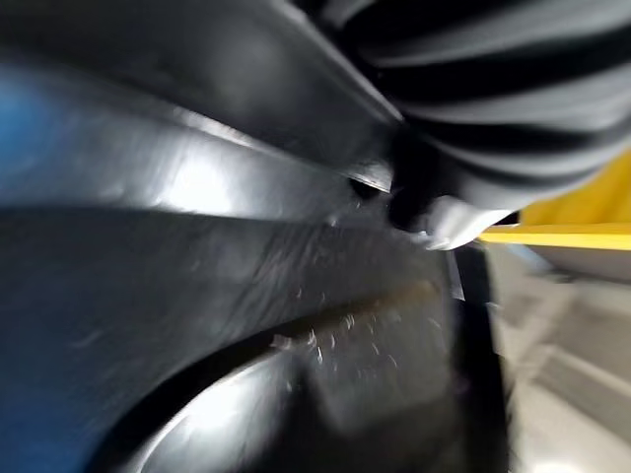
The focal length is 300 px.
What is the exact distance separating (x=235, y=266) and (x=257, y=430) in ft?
0.127

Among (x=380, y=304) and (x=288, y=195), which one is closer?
(x=288, y=195)

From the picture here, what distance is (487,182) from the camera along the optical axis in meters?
0.065

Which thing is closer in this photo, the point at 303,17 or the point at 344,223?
the point at 303,17

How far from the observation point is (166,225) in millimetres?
63

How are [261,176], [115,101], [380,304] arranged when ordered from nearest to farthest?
[115,101], [261,176], [380,304]

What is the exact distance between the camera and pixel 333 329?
93mm

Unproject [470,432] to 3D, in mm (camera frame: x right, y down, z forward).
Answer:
(64, 82, 130)

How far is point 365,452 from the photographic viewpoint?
0.093m

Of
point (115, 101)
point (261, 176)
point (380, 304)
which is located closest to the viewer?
point (115, 101)

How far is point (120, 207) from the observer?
0.188ft

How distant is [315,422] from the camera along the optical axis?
81 mm

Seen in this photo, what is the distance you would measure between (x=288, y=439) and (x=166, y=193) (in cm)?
6.5

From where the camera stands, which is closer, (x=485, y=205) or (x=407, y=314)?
(x=485, y=205)

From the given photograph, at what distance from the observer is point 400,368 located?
4.59 inches

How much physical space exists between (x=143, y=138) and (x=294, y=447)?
78 millimetres

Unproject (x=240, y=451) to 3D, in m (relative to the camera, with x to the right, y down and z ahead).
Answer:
(-0.019, 0.046, 0.065)

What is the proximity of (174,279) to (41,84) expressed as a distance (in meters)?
0.039

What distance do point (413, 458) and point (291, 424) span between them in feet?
0.200

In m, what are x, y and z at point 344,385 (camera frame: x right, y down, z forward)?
(0.006, 0.044, 0.092)

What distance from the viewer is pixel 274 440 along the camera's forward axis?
71 mm

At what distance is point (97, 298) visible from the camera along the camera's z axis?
54mm
